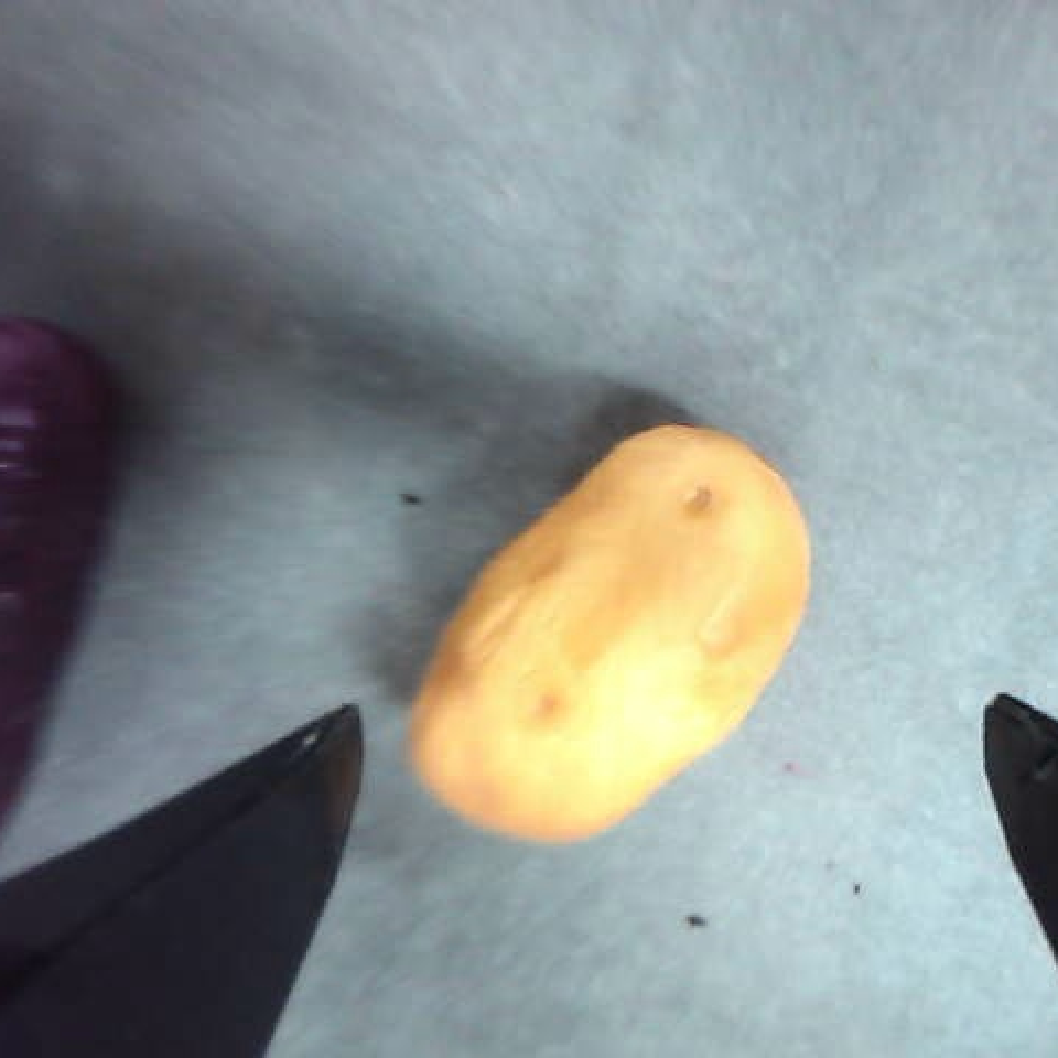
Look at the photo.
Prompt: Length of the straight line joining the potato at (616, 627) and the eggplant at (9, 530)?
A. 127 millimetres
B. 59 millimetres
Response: A. 127 millimetres

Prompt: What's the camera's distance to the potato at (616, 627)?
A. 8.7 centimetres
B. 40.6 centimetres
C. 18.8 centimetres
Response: C. 18.8 centimetres

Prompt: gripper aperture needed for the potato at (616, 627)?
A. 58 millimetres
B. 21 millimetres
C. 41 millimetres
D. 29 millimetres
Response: A. 58 millimetres

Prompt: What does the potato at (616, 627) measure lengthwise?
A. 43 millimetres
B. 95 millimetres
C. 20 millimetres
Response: B. 95 millimetres

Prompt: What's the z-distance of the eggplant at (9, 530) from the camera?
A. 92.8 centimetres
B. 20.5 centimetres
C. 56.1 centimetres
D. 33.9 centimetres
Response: B. 20.5 centimetres

